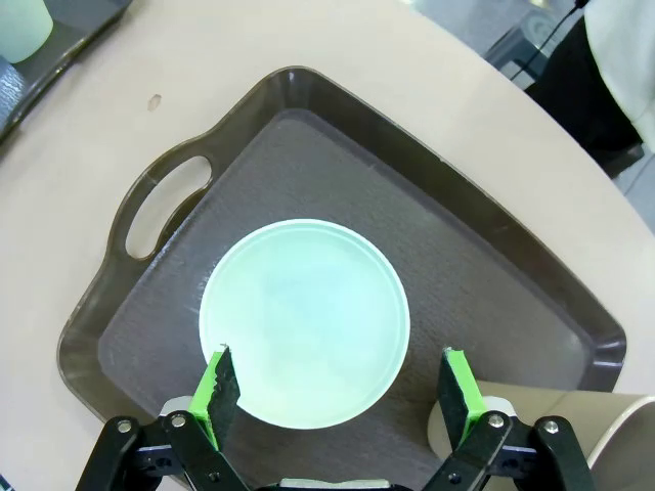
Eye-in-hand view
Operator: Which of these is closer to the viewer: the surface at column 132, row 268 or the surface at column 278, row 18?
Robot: Weighing the surface at column 132, row 268 against the surface at column 278, row 18 for camera distance, the nearer is the surface at column 132, row 268.
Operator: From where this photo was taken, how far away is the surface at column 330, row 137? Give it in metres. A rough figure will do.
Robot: The z-distance from the camera to the surface at column 330, row 137 is 0.27 m.
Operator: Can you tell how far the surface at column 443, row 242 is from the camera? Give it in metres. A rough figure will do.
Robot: The surface at column 443, row 242 appears at a camera distance of 0.27 m.
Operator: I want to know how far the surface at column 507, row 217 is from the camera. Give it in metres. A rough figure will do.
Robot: Looking through the camera, the surface at column 507, row 217 is about 0.26 m away.
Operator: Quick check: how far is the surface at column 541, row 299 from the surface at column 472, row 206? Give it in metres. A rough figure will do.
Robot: The Euclidean distance from the surface at column 541, row 299 to the surface at column 472, row 206 measures 0.10 m.
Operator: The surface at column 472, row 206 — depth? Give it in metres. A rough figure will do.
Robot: Measured from the camera, the surface at column 472, row 206 is 0.26 m away.
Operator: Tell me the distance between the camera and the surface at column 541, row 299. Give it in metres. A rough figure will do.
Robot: The depth of the surface at column 541, row 299 is 0.27 m.
